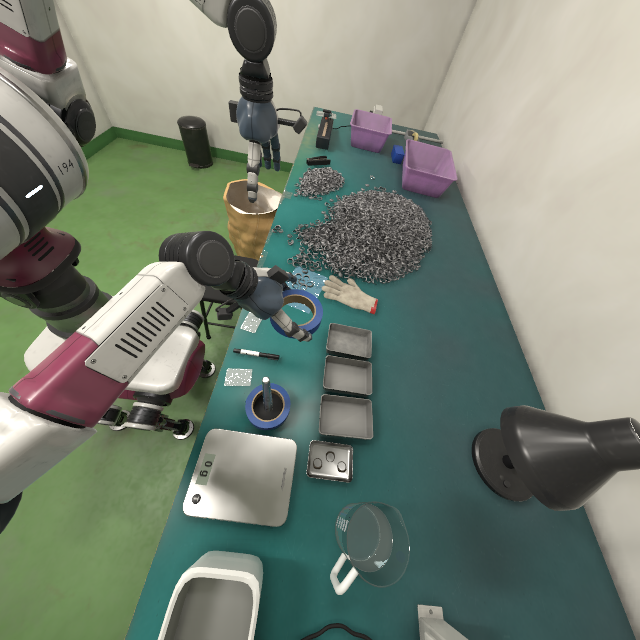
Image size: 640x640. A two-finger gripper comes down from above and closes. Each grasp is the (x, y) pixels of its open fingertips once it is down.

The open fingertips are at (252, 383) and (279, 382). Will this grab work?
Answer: Yes

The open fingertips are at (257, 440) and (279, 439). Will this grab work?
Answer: No

